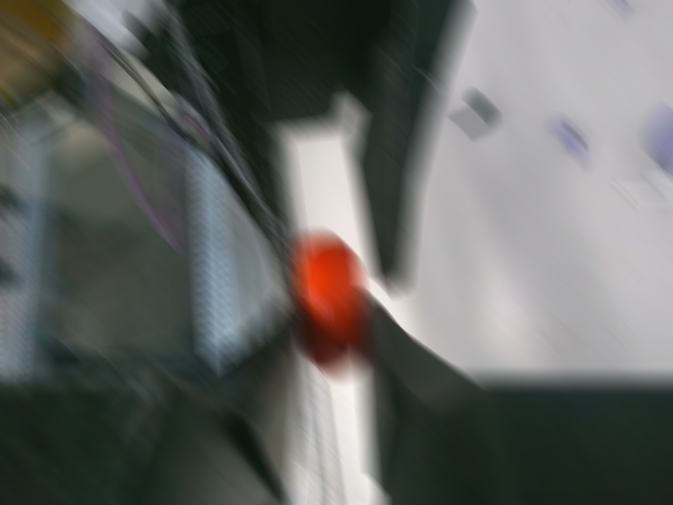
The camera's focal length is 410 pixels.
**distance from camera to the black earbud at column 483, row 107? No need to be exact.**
14 inches

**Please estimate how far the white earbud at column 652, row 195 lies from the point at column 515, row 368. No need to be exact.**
6 inches

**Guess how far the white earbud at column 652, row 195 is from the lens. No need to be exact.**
11 inches

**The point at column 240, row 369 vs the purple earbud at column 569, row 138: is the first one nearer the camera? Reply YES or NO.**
YES

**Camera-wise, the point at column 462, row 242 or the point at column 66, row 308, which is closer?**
the point at column 462, row 242

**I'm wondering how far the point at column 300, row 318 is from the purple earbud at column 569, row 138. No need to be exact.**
11 inches

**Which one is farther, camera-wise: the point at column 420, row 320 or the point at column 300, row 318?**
the point at column 420, row 320

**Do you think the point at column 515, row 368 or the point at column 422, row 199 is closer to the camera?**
the point at column 515, row 368

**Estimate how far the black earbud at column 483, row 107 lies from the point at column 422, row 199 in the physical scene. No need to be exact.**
4 inches

